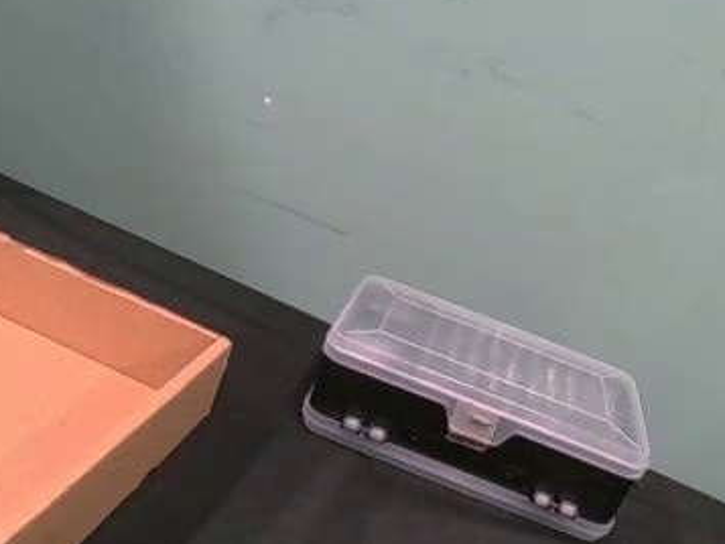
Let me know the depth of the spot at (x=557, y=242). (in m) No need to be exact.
0.69 metres.
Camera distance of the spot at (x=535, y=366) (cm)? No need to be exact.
40 centimetres.
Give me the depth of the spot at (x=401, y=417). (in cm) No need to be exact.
36 centimetres.
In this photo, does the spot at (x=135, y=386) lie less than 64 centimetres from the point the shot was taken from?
Yep.
